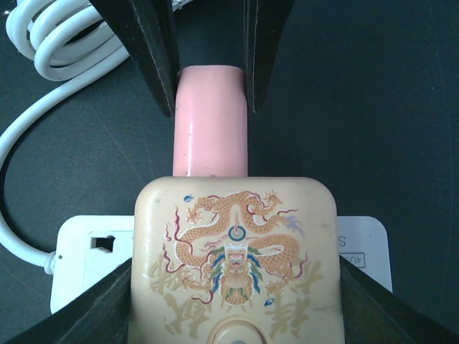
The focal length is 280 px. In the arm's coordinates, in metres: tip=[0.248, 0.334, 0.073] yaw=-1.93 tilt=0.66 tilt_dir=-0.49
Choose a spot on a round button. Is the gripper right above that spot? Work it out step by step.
Round button: pixel (238, 331)
Spot straight below the gripper: (234, 270)
Gap right in the image: about -0.001 m
Gap up in the image: about -0.011 m
Image right, in the arm's axes = (cos(yaw), sin(yaw)) = (cos(-1.93), sin(-1.93)) = (-0.352, -0.936)
Image up, in the arm's axes = (-sin(yaw), cos(yaw)) = (0.936, -0.352)
Move = gap right * image right + gap up * image up = -0.001 * (-0.352, -0.936) + (-0.011) * (0.936, -0.352) = (-0.010, 0.005) m
New position = tip + move = (0.248, 0.334) + (-0.010, 0.005) = (0.238, 0.339) m
Distance to move = sqrt((-0.010)^2 + 0.005^2) = 0.011 m
Lined up (within 0.02 m)? 0.011 < 0.02, so yes
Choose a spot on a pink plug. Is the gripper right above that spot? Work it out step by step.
Pink plug: pixel (211, 103)
Spot straight below the gripper: (234, 270)
Gap right in the image: about -0.009 m
Gap up in the image: about 0.058 m
Image right, in the arm's axes = (cos(yaw), sin(yaw)) = (cos(-1.93), sin(-1.93)) = (-0.352, -0.936)
Image up, in the arm's axes = (-sin(yaw), cos(yaw)) = (0.936, -0.352)
Move = gap right * image right + gap up * image up = -0.009 * (-0.352, -0.936) + 0.058 * (0.936, -0.352) = (0.057, -0.012) m
New position = tip + move = (0.248, 0.334) + (0.057, -0.012) = (0.305, 0.322) m
Distance to move = sqrt(0.057^2 + (-0.012)^2) = 0.058 m
Lined up (within 0.02 m)? 0.058 >= 0.02, so no
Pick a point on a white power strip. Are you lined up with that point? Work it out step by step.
White power strip: pixel (95, 244)
Spot straight below the gripper: (234, 270)
Gap right in the image: about -0.062 m
Gap up in the image: about 0.007 m
Image right, in the arm's axes = (cos(yaw), sin(yaw)) = (cos(-1.93), sin(-1.93)) = (-0.352, -0.936)
Image up, in the arm's axes = (-sin(yaw), cos(yaw)) = (0.936, -0.352)
Move = gap right * image right + gap up * image up = -0.062 * (-0.352, -0.936) + 0.007 * (0.936, -0.352) = (0.028, 0.056) m
New position = tip + move = (0.248, 0.334) + (0.028, 0.056) = (0.276, 0.390) m
Distance to move = sqrt(0.028^2 + 0.056^2) = 0.063 m
Lined up (within 0.02 m)? 0.063 >= 0.02, so no
